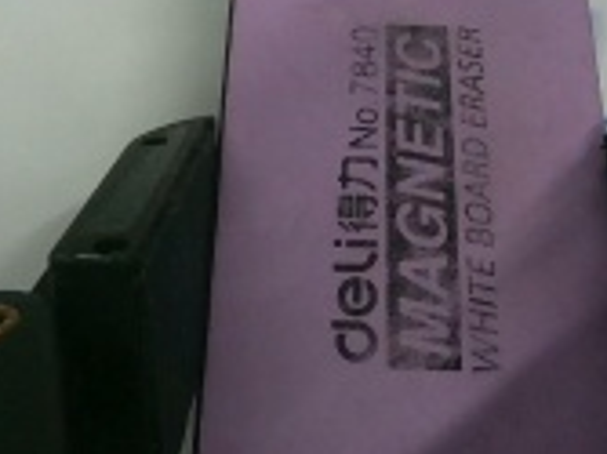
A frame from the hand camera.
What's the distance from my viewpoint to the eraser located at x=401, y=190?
Approx. 8.7 cm
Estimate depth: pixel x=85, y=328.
Approx. 7.0 cm
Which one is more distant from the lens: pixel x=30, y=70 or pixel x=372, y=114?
Pixel x=30, y=70
